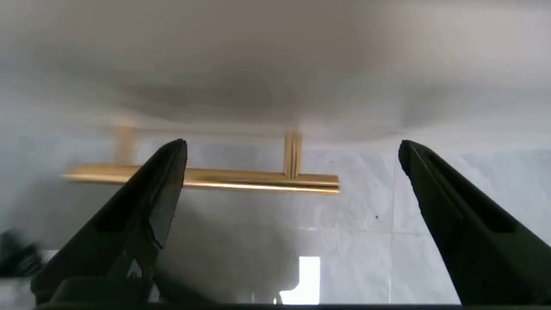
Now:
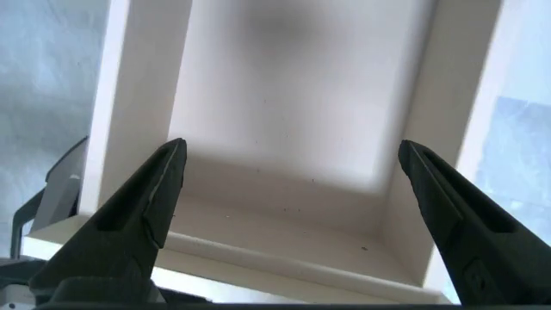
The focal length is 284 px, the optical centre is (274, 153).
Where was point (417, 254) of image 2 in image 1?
out of view
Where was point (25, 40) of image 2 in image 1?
out of view
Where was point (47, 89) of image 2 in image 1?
out of view
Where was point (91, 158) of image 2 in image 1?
out of view
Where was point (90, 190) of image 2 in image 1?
out of view
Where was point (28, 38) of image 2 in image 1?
out of view
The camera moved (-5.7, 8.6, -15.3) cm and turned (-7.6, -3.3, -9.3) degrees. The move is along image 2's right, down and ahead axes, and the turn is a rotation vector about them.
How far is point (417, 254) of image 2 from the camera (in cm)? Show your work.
Match in image 1: out of view, so can't triangulate
Depth ≈ 28.8 cm
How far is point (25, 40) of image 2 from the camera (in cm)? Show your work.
Match in image 1: out of view, so can't triangulate
Depth ≈ 77.6 cm
